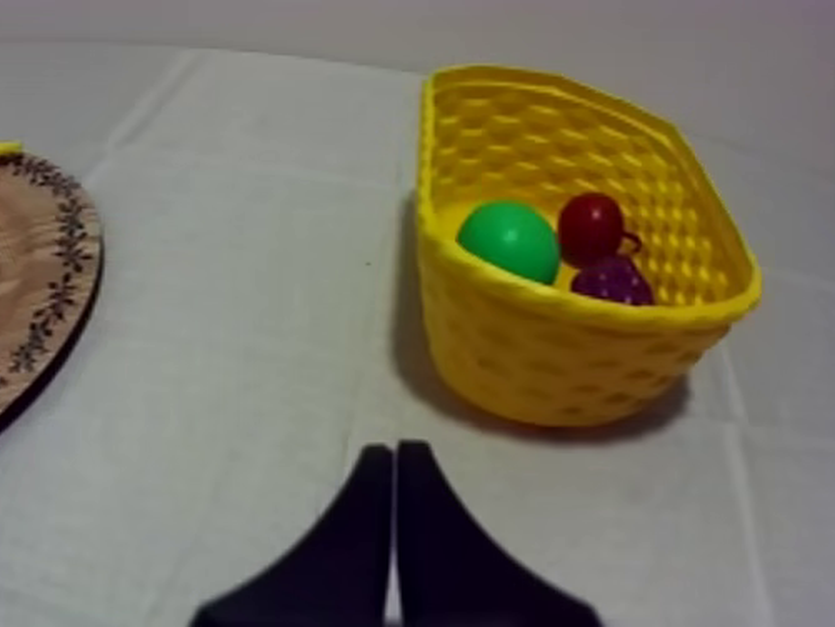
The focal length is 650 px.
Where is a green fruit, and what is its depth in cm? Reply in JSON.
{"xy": [509, 237], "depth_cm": 35.9}
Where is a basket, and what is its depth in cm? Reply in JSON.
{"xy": [559, 357], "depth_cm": 28.0}
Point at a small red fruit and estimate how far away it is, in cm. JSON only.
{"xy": [590, 220], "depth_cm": 41.4}
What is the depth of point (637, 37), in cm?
57.1
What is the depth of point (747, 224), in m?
0.523
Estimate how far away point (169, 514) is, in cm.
26.6
